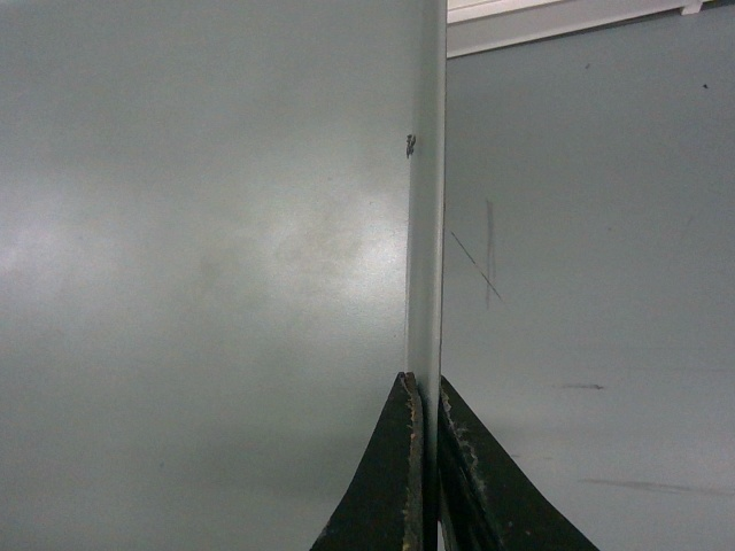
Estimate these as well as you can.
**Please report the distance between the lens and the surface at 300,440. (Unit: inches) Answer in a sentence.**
In camera coordinates, the surface at 300,440 has a depth of 4.4 inches.

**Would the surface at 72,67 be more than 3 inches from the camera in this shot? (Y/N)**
Y

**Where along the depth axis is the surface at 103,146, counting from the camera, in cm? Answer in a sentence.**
From where the picture was taken, the surface at 103,146 is about 14.6 centimeters away.

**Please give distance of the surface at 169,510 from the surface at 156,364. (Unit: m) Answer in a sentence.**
Taking depth into account, the surface at 169,510 and the surface at 156,364 are 0.038 meters apart.

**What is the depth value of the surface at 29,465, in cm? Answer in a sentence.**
The surface at 29,465 sits 13.2 centimeters from the camera.

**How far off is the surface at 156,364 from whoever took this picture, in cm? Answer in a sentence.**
The surface at 156,364 appears at a camera distance of 12.5 centimeters.

